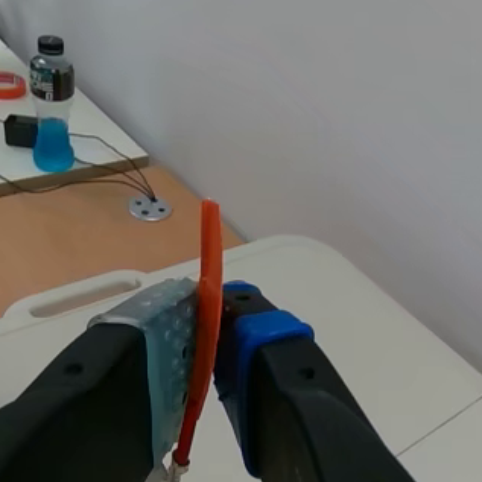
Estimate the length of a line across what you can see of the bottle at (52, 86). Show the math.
Physical span ≈ 23.1 cm
Edge pixels: (52, 35), (52, 172)
Span in the image = 172 − 35 = 137 px
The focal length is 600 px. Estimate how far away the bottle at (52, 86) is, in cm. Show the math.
Distance = focal length × physical span ÷ span in the image = 600 × 23.1 ÷ 137 = 101.2 cm
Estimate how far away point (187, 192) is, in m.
1.106
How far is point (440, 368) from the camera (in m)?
0.563
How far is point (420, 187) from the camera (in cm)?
72.7
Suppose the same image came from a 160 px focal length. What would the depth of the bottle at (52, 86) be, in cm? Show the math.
Distance = focal length × physical span ÷ span in the image = 160 × 23.1 ÷ 137 = 27.0 cm
